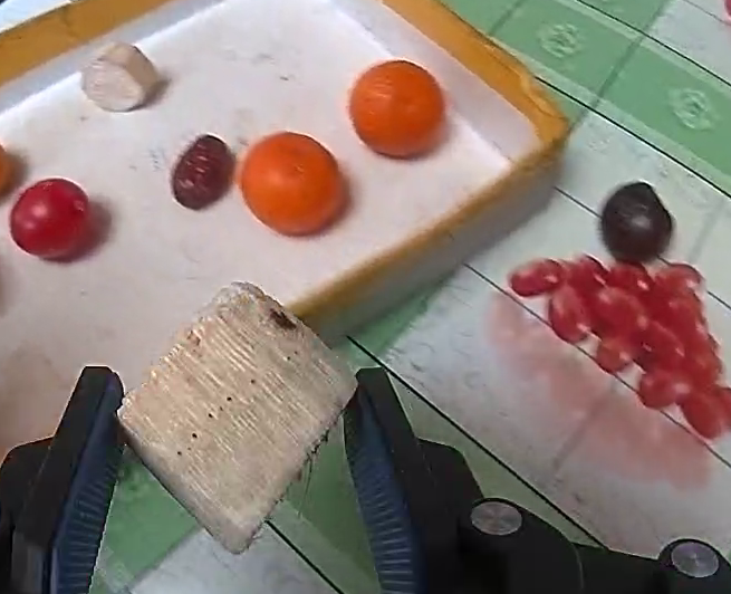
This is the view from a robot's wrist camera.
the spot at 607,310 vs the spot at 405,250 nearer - The spot at 405,250.
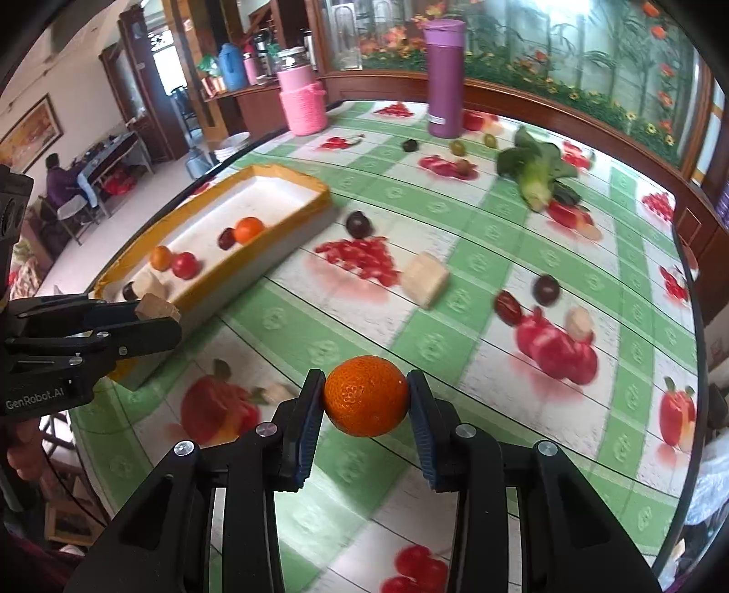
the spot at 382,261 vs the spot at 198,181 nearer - The spot at 382,261.
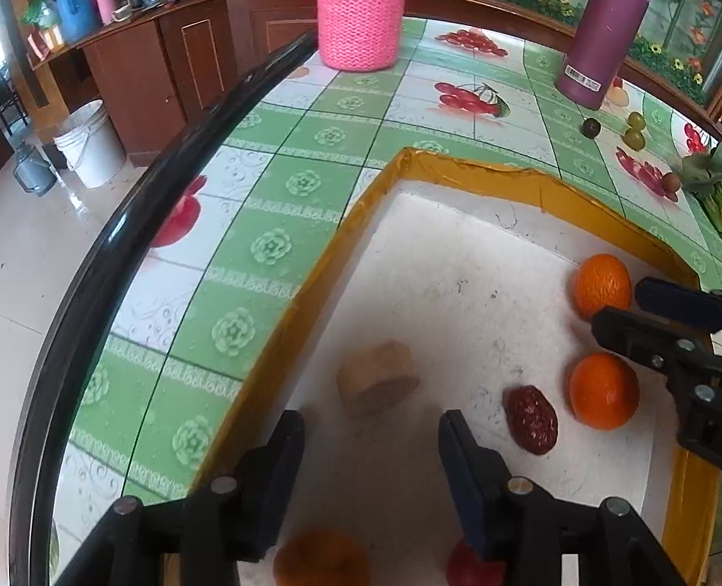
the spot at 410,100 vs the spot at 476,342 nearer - The spot at 476,342.
